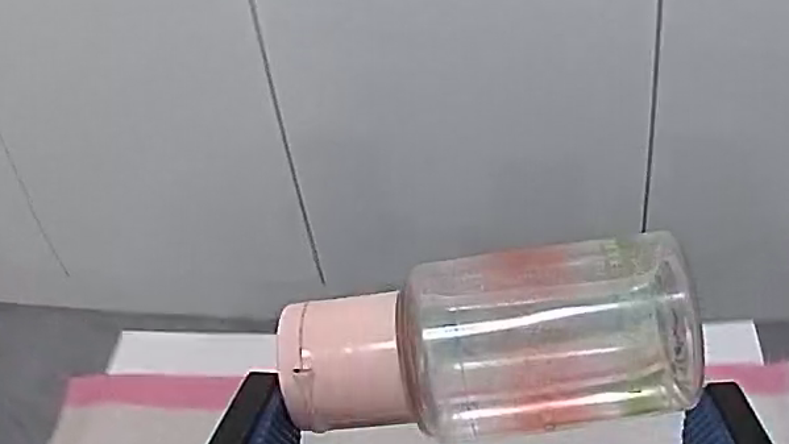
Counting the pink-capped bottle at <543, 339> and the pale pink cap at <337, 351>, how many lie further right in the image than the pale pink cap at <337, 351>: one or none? one
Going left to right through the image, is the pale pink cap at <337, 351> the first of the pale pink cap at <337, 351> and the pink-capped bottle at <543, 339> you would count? yes
